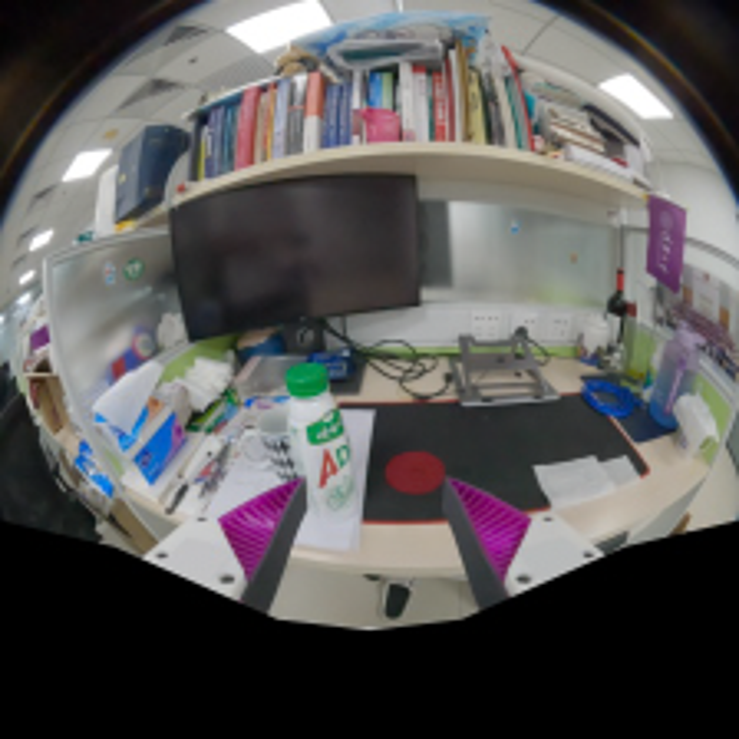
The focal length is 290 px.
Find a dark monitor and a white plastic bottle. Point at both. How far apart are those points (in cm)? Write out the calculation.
Dark monitor: at (318, 249), depth: about 62.1 cm
White plastic bottle: at (321, 453), depth: about 31.6 cm
Gap in the image plane: about 37.8 cm
Depth gap = 62.1 - 31.6 = 30.5 cm
Total distance = sqrt(gap in the image plane^2 + depth gap^2) = sqrt(37.8^2 + 30.5^2) = 48.6 cm
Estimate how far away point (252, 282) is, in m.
0.606
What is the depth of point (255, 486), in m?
0.436
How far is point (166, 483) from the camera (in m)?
0.415
